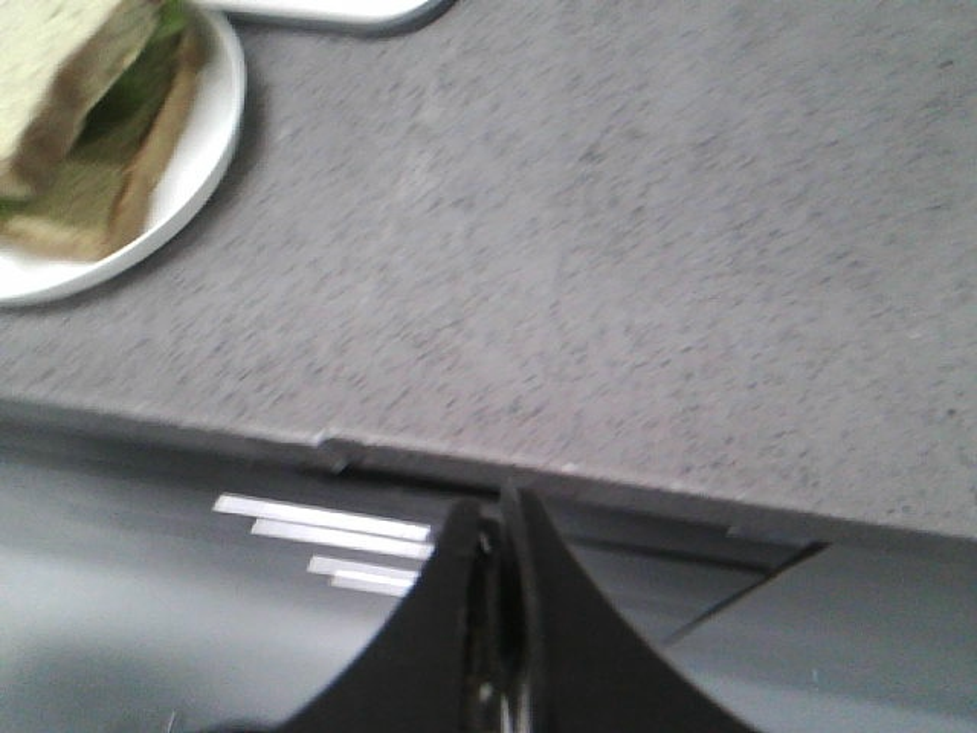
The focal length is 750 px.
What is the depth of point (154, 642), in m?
1.070
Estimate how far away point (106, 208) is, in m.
0.318
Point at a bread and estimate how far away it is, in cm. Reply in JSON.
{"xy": [93, 206], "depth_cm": 31.8}
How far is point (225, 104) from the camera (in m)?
0.347
